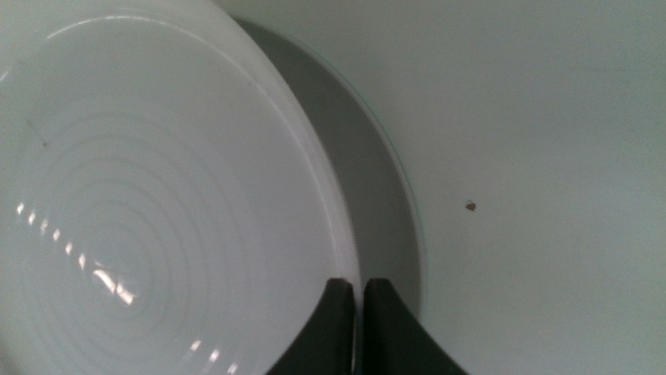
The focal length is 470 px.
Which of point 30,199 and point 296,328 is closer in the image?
point 296,328

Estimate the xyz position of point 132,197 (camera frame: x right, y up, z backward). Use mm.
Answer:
(-63, -2, -153)

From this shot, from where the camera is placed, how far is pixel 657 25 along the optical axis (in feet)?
0.453

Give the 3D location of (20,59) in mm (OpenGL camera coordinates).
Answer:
(-105, 45, -162)

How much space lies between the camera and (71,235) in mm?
162

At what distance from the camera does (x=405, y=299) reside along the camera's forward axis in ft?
0.544

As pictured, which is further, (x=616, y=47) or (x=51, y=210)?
(x=51, y=210)

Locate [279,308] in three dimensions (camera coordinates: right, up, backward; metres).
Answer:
(-0.014, -0.036, -0.143)

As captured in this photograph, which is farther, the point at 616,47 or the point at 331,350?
the point at 616,47

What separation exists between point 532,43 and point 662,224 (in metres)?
0.068

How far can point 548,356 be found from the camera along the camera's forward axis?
0.506 ft

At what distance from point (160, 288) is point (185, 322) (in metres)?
0.014

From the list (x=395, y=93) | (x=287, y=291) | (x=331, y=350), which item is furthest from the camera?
(x=395, y=93)

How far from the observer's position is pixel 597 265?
0.148 m

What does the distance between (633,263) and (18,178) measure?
0.206 meters

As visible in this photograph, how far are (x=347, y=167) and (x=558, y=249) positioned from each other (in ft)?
0.243

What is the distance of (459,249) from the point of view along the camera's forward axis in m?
0.161

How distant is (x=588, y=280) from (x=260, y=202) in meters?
0.106

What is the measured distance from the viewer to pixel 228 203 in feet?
0.472

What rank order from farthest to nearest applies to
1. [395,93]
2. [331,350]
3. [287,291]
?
[395,93] > [287,291] > [331,350]

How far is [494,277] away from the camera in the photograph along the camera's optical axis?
158 mm

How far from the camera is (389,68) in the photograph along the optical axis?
0.163 m

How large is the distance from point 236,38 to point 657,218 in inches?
5.91
